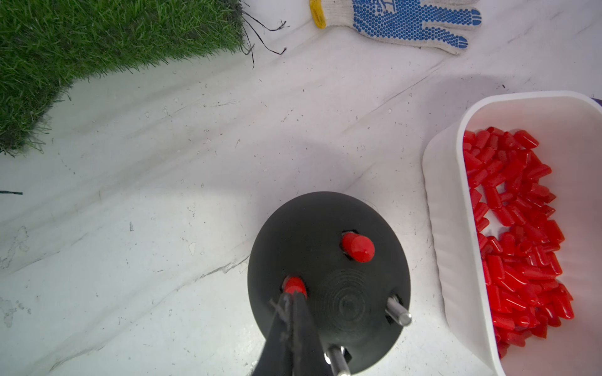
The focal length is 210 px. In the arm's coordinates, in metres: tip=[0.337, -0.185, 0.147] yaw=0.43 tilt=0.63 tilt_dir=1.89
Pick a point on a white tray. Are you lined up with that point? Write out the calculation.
White tray: at (439, 227)
Going straight down, the gripper lands at: (286, 256)
Offset right in the picture ~ 0.156 m
Offset up in the picture ~ 0.028 m
Picture right, in the arm's axes = (cos(yaw), sin(yaw)) = (cos(0.43), sin(0.43)) = (0.909, 0.417)
Picture up, in the arm's axes = (-sin(yaw), cos(yaw)) = (-0.417, 0.909)
Move = offset right * picture right + offset up * picture up = 0.156 * (0.909, 0.417) + 0.028 * (-0.417, 0.909) = (0.130, 0.091) m
Target = tip + move = (0.337, -0.185) + (0.130, 0.091) = (0.467, -0.094) m
Distance to move = sqrt(0.130**2 + 0.091**2) = 0.159 m
Lined up (within 0.02 m)? 0.159 >= 0.02, so no
